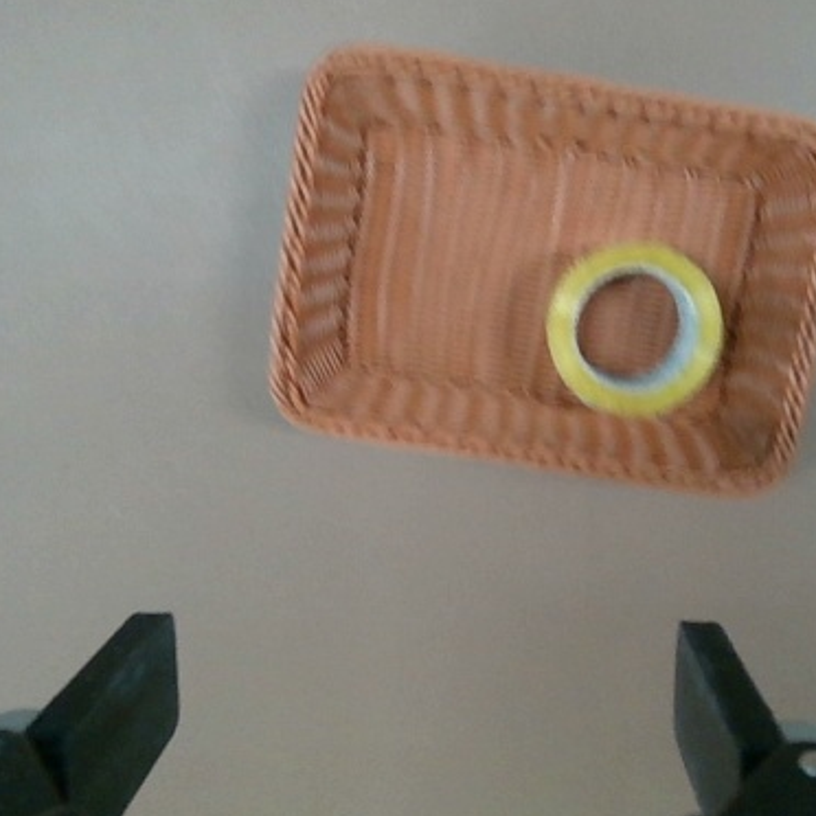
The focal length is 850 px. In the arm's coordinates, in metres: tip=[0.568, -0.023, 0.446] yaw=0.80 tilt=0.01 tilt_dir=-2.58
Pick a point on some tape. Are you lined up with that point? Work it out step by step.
Tape: at (665, 387)
Going straight down, the gripper lands at: (474, 380)
Gap right in the image: about 0.127 m
Gap up in the image: about 0.000 m
Image right, in the arm's axes = (cos(yaw), sin(yaw)) = (cos(0.80), sin(0.80)) = (0.697, 0.717)
Image up, in the arm's axes = (-sin(yaw), cos(yaw)) = (-0.717, 0.697)
Move = gap right * image right + gap up * image up = 0.127 * (0.697, 0.717) + 0.000 * (-0.717, 0.697) = (0.089, 0.091) m
Goal = tip + move = (0.568, -0.023) + (0.089, 0.091) = (0.657, 0.068) m
Length of the move = sqrt(0.089^2 + 0.091^2) = 0.127 m
Lined up (within 0.02 m)? 0.127 >= 0.02, so no
